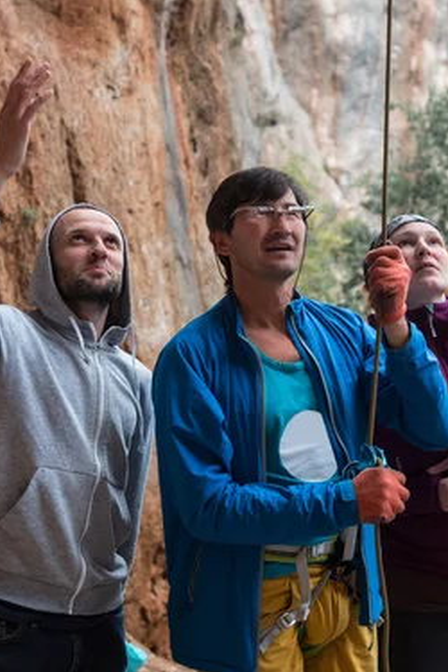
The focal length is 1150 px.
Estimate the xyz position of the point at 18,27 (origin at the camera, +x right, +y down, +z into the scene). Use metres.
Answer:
(-1.15, -1.73, 6.39)

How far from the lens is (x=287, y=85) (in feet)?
90.8

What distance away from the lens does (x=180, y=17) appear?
26.7ft

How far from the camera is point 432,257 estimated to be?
317 cm

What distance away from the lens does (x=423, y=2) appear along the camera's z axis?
30471mm

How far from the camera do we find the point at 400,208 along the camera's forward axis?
1722 cm

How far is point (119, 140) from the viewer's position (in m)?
6.77

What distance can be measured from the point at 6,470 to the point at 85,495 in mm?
197

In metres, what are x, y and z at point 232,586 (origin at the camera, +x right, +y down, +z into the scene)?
(0.02, 0.54, 2.51)

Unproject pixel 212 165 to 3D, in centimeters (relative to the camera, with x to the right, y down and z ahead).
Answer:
(-9, -129, 867)

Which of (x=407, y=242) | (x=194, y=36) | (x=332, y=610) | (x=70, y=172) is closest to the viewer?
(x=332, y=610)

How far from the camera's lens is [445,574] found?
2983 mm

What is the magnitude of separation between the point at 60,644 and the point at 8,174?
109 cm

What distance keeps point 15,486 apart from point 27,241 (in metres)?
3.54

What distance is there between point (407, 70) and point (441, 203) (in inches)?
588

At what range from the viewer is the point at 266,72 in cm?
2612

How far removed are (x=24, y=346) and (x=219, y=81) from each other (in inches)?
250

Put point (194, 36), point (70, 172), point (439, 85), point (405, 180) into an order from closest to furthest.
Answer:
point (70, 172), point (194, 36), point (405, 180), point (439, 85)

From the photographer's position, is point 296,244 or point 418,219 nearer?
point 296,244

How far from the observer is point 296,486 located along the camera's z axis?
2486 mm

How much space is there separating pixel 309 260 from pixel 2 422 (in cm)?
1964

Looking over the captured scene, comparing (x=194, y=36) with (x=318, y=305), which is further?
(x=194, y=36)
